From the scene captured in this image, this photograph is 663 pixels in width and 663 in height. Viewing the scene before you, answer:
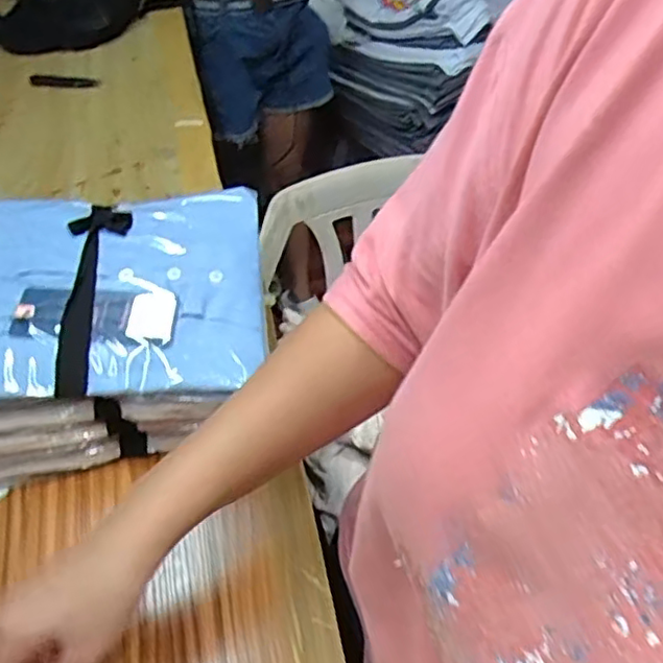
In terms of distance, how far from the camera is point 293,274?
1761mm

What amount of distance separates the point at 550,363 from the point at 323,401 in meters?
0.200

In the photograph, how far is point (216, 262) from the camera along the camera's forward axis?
515 mm

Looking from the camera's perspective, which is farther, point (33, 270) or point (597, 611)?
point (33, 270)

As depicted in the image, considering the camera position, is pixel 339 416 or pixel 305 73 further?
pixel 305 73

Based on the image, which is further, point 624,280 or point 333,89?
point 333,89

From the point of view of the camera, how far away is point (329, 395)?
1.281 ft

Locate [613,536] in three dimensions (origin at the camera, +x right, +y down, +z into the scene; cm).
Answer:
(8.0, 5.8, 19.4)

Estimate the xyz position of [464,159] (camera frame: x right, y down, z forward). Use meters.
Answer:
(0.059, -0.077, 0.295)

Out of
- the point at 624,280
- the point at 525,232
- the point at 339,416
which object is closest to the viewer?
the point at 624,280

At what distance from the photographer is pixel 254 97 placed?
136.6cm

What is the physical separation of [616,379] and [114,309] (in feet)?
1.238

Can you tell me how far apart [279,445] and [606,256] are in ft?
0.791

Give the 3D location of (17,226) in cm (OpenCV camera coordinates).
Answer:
(-26.4, -8.9, 53.4)

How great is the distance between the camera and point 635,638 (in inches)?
7.38

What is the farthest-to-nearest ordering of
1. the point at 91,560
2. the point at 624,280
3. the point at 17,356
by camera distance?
the point at 17,356 → the point at 91,560 → the point at 624,280

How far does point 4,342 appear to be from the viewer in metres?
0.463

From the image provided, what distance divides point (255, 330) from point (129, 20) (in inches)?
31.52

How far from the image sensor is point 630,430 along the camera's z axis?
0.622ft

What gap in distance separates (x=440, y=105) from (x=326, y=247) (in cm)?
66.4

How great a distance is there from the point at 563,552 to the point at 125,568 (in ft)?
0.806

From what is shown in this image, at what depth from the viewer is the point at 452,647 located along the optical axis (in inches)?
9.20

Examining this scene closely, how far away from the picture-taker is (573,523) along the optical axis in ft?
0.663
